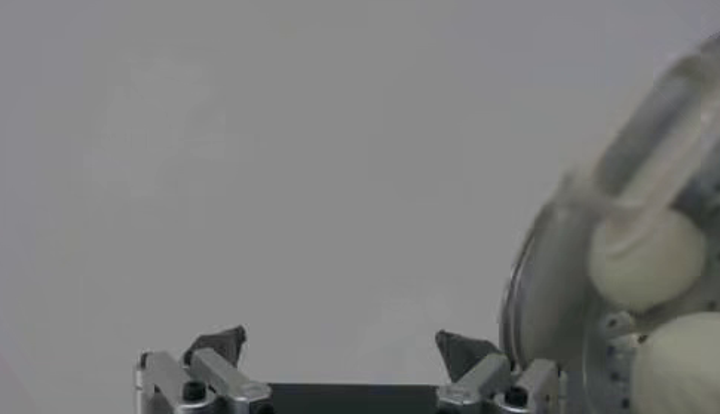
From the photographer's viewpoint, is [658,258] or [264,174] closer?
[658,258]

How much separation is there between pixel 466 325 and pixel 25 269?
52.4cm

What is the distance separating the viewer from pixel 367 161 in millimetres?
557

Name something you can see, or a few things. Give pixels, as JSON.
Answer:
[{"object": "cover", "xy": [677, 128]}, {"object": "baozi", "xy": [714, 377]}]

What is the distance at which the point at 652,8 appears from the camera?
56.6 centimetres

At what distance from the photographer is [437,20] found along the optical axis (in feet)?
1.788

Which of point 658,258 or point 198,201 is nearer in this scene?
point 658,258

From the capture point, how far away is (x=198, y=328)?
565 mm

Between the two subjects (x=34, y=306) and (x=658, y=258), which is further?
(x=34, y=306)

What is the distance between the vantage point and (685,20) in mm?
570

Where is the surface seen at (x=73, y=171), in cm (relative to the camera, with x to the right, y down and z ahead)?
(-32.7, -4.1, 53.2)

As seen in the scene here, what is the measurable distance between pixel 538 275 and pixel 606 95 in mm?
302

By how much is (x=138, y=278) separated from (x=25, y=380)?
0.194 metres

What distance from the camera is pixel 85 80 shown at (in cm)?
52.2

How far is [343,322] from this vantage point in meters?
0.577

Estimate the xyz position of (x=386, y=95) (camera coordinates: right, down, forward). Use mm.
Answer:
(28, -123, 549)

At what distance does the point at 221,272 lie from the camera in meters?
0.560

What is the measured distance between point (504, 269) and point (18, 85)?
592 mm
